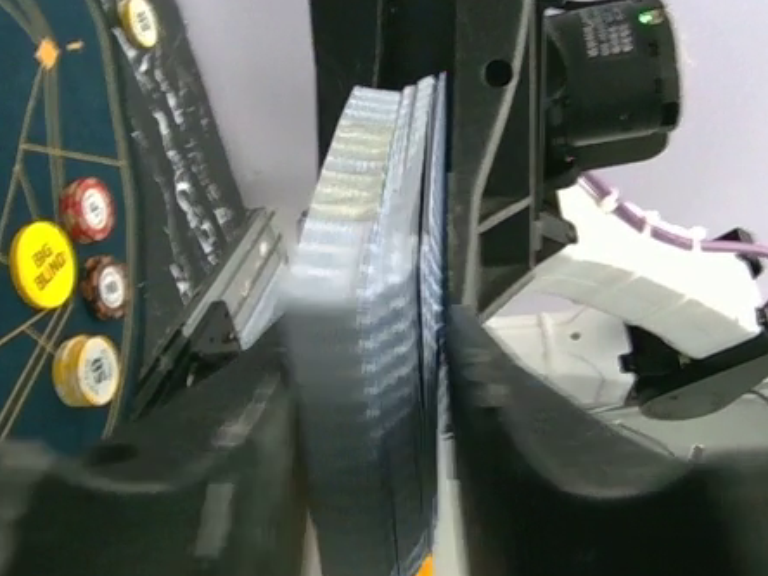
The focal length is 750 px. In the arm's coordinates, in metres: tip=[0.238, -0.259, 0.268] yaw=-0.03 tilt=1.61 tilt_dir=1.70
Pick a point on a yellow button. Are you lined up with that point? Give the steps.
Yellow button: pixel (40, 256)
Spot straight below the gripper: left of the picture
Error right in the picture ≈ 0.131 m
Error up in the picture ≈ 0.213 m
Picture right, in the arm's axes = (cos(yaw), sin(yaw)) = (cos(-0.03), sin(-0.03)) = (1.000, -0.030)
Picture up, in the arm's axes = (-sin(yaw), cos(yaw)) = (0.030, 1.000)
Move = error right · picture right + error up · picture up = 0.131 · (1.000, -0.030) + 0.213 · (0.030, 1.000) = (0.137, 0.209) m
Target = tip + move = (0.238, -0.259) + (0.137, 0.209) = (0.375, -0.050) m
Distance to move = √(0.137² + 0.209²) = 0.250 m
Lined up (within 0.02 m)? 0.250 ≥ 0.02, so no
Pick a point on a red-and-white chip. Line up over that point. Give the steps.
Red-and-white chip: pixel (85, 206)
Spot straight below the gripper: left of the picture
Error right in the picture ≈ 0.140 m
Error up in the picture ≈ 0.267 m
Picture right, in the arm's axes = (cos(yaw), sin(yaw)) = (cos(-0.03), sin(-0.03)) = (1.000, -0.030)
Picture up, in the arm's axes = (-sin(yaw), cos(yaw)) = (0.030, 1.000)
Move = error right · picture right + error up · picture up = 0.140 · (1.000, -0.030) + 0.267 · (0.030, 1.000) = (0.148, 0.263) m
Target = tip + move = (0.238, -0.259) + (0.148, 0.263) = (0.386, 0.004) m
Distance to move = √(0.148² + 0.263²) = 0.302 m
Lined up before moving (within 0.02 m)? 0.302 ≥ 0.02, so no
